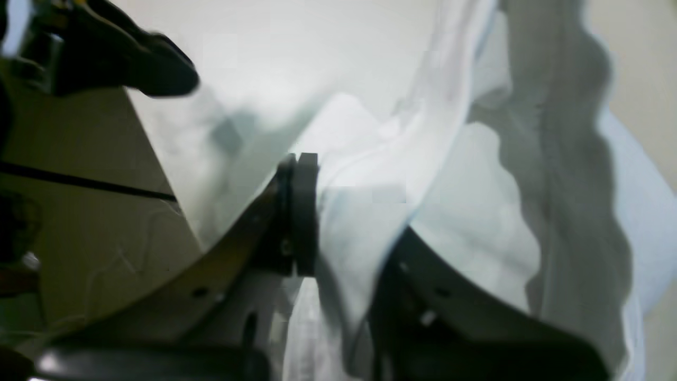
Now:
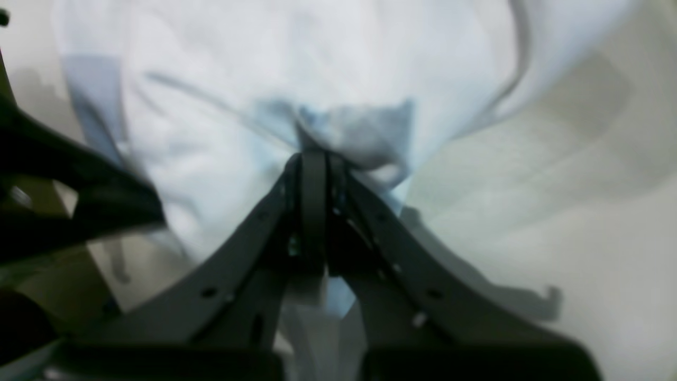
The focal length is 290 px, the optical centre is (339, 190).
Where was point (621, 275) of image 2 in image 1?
[658, 294]
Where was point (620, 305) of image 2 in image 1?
[663, 315]
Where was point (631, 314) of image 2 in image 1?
[671, 321]
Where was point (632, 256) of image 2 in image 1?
[663, 280]
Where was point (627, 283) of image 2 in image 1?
[664, 299]
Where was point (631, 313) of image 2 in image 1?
[671, 320]
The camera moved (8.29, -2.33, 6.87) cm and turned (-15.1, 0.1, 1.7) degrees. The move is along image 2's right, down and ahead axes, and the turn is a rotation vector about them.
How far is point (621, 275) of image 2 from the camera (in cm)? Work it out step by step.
Match in image 1: (658, 294)
Lens distortion: too large to triangulate
Estimated depth ≈ 11.1 cm
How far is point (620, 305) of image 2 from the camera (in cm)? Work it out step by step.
Match in image 1: (663, 315)
Lens distortion: too large to triangulate
Estimated depth ≈ 11.2 cm
